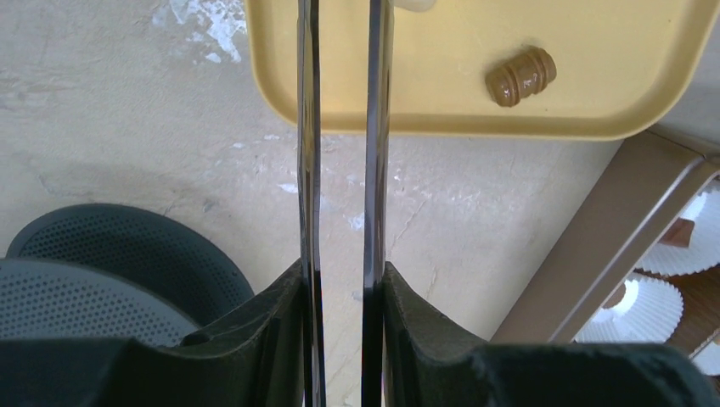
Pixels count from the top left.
For the yellow plastic tray at x=623, y=44 to get to the grey perforated spool at x=64, y=300, it must be dragged across the image to the left.
In this shot, the vertical image direction of the yellow plastic tray at x=623, y=44 with respect to the grey perforated spool at x=64, y=300 is up.
